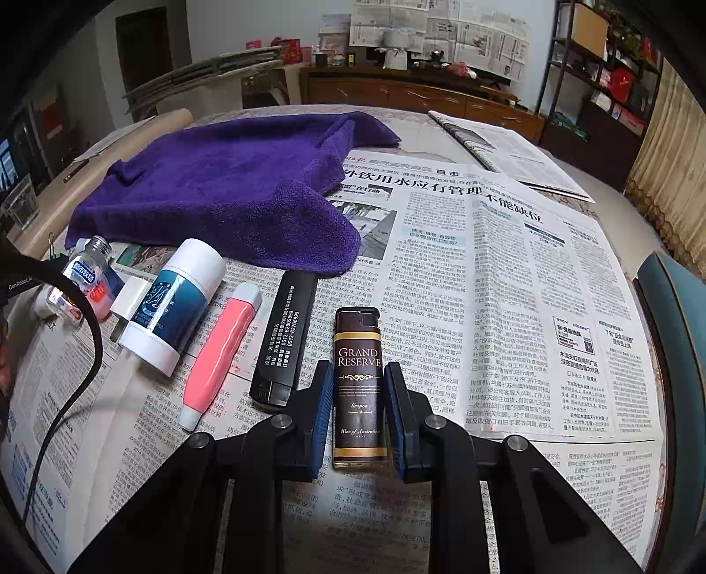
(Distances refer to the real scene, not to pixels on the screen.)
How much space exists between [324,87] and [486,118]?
1.20 metres

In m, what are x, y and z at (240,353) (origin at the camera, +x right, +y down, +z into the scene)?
(-0.063, 0.027, 0.134)

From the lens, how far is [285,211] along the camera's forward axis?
153 millimetres

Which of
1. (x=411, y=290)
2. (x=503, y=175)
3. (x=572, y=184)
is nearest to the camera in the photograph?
(x=411, y=290)

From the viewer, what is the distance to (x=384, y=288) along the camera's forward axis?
0.16 metres

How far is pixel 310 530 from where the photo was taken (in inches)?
3.33

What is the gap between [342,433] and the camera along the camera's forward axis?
0.10m

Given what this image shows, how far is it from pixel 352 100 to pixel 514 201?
1.96 metres

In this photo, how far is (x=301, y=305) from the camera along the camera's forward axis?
0.464ft

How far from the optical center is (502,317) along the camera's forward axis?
148 mm

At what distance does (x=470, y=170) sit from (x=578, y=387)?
23.5 cm

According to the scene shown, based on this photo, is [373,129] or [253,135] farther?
[253,135]

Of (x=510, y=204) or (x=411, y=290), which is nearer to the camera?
(x=411, y=290)

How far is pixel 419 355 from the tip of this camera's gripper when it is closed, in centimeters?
3.2

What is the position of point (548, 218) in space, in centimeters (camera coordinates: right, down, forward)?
(19.6, -8.5, 22.0)

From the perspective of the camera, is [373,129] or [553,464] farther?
[373,129]

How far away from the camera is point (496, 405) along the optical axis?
117 millimetres

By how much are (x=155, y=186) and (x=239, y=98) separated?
5.149 ft

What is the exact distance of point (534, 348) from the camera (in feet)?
0.44

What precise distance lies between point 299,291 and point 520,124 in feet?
7.04

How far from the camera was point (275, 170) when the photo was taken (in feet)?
0.79

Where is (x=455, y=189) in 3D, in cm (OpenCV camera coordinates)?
(9.2, -10.6, 23.1)

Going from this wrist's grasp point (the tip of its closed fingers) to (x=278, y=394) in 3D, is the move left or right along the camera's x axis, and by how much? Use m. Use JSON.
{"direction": "left", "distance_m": 0.036}

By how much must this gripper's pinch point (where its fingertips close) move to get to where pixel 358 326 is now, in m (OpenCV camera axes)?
(-0.001, -0.025, 0.000)

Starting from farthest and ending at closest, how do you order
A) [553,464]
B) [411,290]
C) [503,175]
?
[503,175] > [411,290] > [553,464]

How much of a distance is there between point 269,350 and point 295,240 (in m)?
0.07

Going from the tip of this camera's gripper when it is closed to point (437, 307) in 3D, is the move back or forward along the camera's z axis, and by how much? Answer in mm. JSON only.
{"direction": "forward", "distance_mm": 24}
